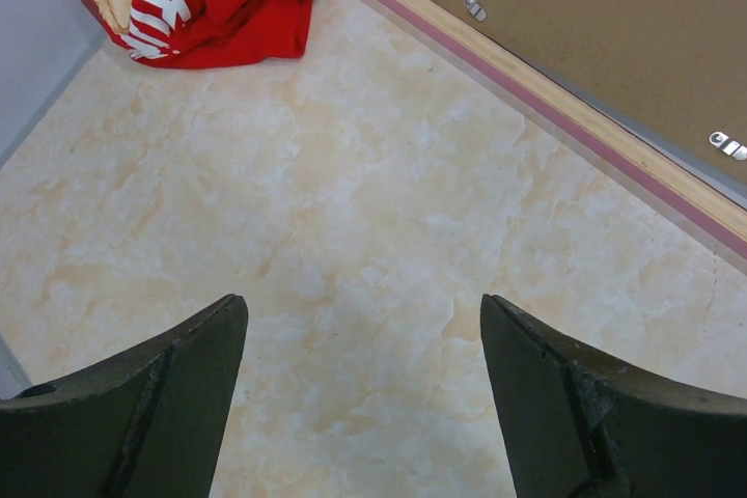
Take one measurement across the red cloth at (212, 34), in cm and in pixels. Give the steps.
Physical size: about 18.3 cm
Edge pixels: (108, 34), (307, 34)
Apparent size = 307 - 108 = 199 px
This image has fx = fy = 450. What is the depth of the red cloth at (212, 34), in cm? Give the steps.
Depth = focal length * physical size / apparent size = 450 * 18.3 / 199 = 41.4 cm
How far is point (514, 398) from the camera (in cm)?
11.7
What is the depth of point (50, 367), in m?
0.42
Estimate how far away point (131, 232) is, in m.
0.42
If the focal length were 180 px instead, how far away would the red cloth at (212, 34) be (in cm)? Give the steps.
Depth = focal length * physical size / apparent size = 180 * 18.3 / 199 = 16.6 cm
